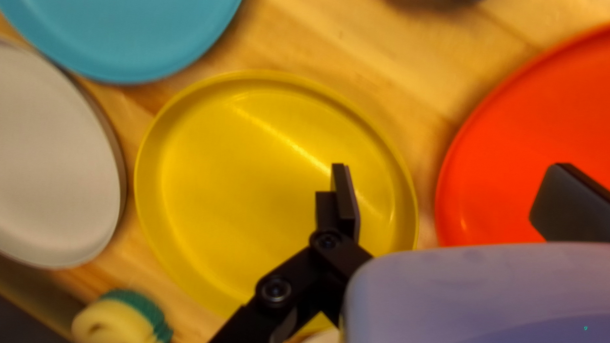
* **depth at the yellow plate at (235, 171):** 0.30 m.
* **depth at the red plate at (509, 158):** 0.25 m.
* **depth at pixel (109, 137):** 0.30 m.
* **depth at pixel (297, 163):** 0.29 m.
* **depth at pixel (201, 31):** 0.27 m.
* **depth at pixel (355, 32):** 0.24 m.
